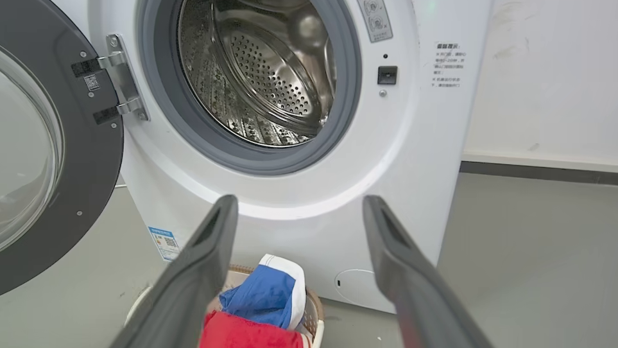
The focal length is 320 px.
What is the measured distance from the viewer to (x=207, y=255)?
0.083m

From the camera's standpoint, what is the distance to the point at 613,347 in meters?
0.558

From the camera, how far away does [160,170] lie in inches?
23.01

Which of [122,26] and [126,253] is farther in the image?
[126,253]

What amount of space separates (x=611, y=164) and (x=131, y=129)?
1.236 meters

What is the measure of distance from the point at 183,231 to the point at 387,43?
0.540m

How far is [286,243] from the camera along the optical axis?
59.1 centimetres

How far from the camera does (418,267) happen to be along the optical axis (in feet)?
0.273

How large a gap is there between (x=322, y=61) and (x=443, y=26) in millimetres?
479

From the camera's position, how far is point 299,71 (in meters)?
0.819

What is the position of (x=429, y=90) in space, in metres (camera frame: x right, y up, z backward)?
(0.137, 0.096, -0.372)

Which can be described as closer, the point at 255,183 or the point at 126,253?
the point at 255,183

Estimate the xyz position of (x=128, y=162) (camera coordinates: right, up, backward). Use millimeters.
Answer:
(-352, 24, -600)

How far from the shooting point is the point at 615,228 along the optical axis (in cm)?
79.9

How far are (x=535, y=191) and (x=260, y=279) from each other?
0.864 metres

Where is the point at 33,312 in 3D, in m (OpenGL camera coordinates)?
(-0.668, -0.335, -0.703)

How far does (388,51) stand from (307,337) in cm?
42.2

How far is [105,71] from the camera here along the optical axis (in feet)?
1.550

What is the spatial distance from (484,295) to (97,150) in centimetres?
79.2

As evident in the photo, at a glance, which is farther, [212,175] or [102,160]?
[212,175]

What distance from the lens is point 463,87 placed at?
360 mm

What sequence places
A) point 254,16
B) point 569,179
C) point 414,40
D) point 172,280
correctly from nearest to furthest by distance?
1. point 172,280
2. point 414,40
3. point 254,16
4. point 569,179

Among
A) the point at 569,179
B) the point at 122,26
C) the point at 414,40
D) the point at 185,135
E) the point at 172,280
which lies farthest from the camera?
the point at 569,179
